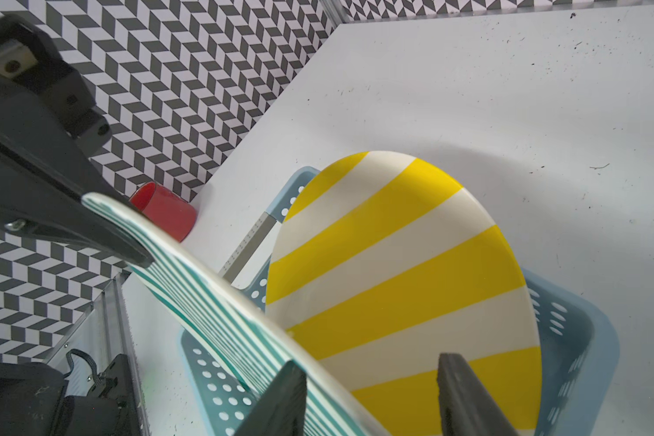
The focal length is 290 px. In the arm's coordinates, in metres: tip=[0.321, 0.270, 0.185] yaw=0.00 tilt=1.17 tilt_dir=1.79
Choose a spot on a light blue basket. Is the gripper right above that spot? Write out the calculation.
Light blue basket: pixel (579, 338)
Where the gripper would land: (449, 402)
Gap right in the image ≈ 0.094 m
Gap up in the image ≈ 0.030 m
Image right, in the arm's axes = (cos(yaw), sin(yaw)) = (cos(0.00), sin(0.00)) = (1.000, 0.000)
Image up, in the arm's axes = (-sin(yaw), cos(yaw)) = (0.000, 1.000)
Move = gap right × image right + gap up × image up = 0.094 × (1.000, 0.000) + 0.030 × (0.000, 1.000) = (0.094, 0.030) m
Target = tip + move = (0.321, 0.270) + (0.094, 0.030) = (0.415, 0.300) m
Length of the move = √(0.094² + 0.030²) = 0.099 m
Lined up (within 0.02 m)? 0.099 ≥ 0.02, so no
